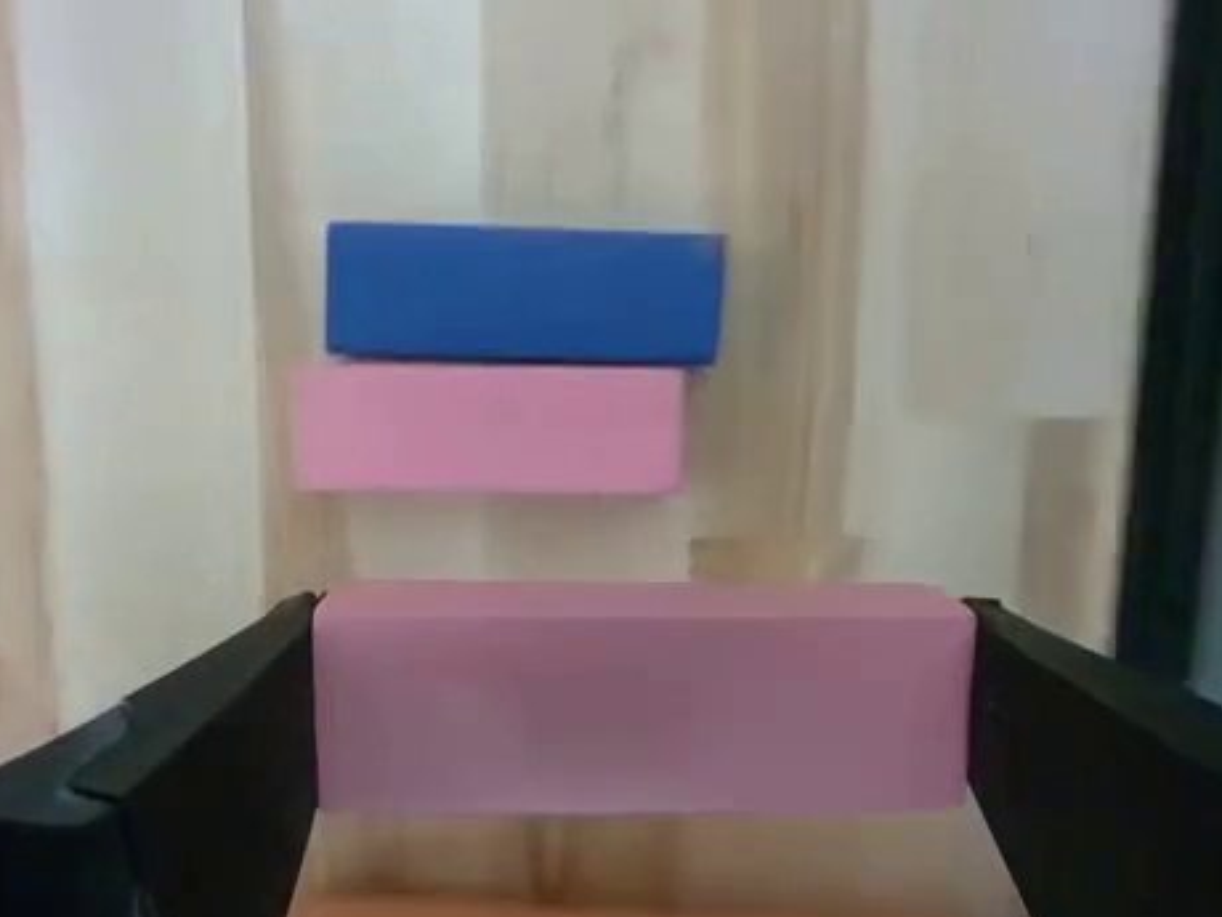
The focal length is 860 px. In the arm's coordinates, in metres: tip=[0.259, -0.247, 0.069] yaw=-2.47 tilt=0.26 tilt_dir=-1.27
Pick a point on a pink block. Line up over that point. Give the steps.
Pink block: pixel (641, 697)
Spot straight below the gripper: (650, 636)
Error right in the picture: about -0.003 m
Error up in the picture: about -0.003 m
Picture right, in the arm's axes = (cos(yaw), sin(yaw)) = (cos(-2.47), sin(-2.47)) = (-0.783, -0.622)
Picture up, in the arm's axes = (-sin(yaw), cos(yaw)) = (0.622, -0.783)
Move = error right * picture right + error up * picture up = -0.003 * (-0.783, -0.622) + (-0.003) * (0.622, -0.783) = (0.000, 0.004) m
New position = tip + move = (0.259, -0.247) + (0.000, 0.004) = (0.259, -0.243) m
Distance to move = sqrt(0.000^2 + 0.004^2) = 0.004 m
Already lined up (within 0.02 m)? 0.004 < 0.02, so yes
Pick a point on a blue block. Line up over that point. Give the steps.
Blue block: pixel (522, 293)
Spot straight below the gripper: (650, 636)
Error right in the picture: about -0.013 m
Error up in the picture: about 0.049 m
Picture right, in the arm's axes = (cos(yaw), sin(yaw)) = (cos(-2.47), sin(-2.47)) = (-0.783, -0.622)
Picture up, in the arm's axes = (-sin(yaw), cos(yaw)) = (0.622, -0.783)
Move = error right * picture right + error up * picture up = -0.013 * (-0.783, -0.622) + 0.049 * (0.622, -0.783) = (0.041, -0.030) m
New position = tip + move = (0.259, -0.247) + (0.041, -0.030) = (0.300, -0.277) m
Distance to move = sqrt(0.041^2 + (-0.030)^2) = 0.051 m
Already lined up (within 0.02 m)? 0.051 >= 0.02, so no
